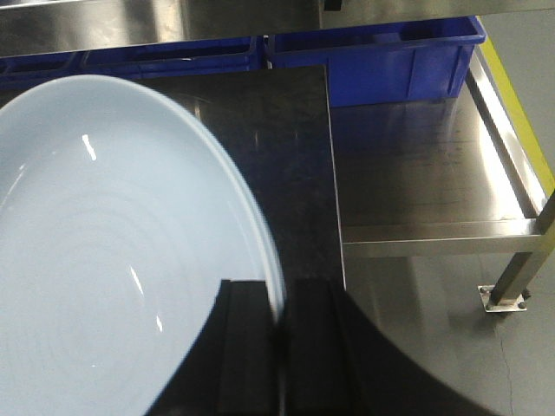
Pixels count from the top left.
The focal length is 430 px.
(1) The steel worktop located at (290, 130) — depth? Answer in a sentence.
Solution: The steel worktop located at (290, 130) is at a depth of 17.7 inches.
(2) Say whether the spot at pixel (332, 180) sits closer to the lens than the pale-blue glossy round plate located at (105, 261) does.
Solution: No.
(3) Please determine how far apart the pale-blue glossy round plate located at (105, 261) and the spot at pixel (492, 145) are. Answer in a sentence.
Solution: The straight-line distance between the pale-blue glossy round plate located at (105, 261) and the spot at pixel (492, 145) is 38.0 inches.
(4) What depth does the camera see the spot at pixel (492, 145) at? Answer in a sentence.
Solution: From the viewpoint of this photo, the spot at pixel (492, 145) is 37.9 inches away.
